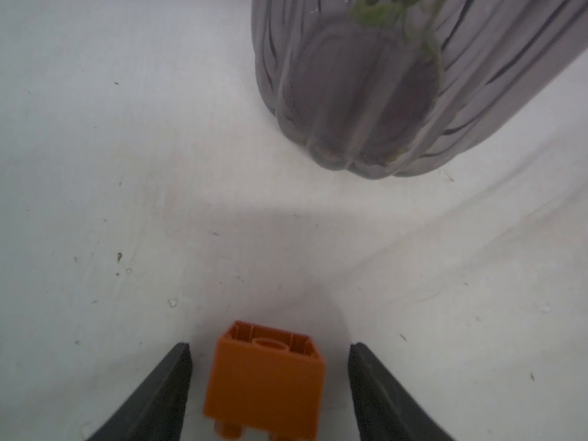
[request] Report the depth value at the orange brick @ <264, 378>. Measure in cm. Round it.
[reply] 7
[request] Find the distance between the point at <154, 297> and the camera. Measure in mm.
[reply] 101
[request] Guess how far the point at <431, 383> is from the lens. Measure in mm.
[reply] 102
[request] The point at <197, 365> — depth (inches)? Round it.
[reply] 4
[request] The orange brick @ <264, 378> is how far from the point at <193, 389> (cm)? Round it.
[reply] 4
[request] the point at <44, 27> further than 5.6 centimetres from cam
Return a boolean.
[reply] true
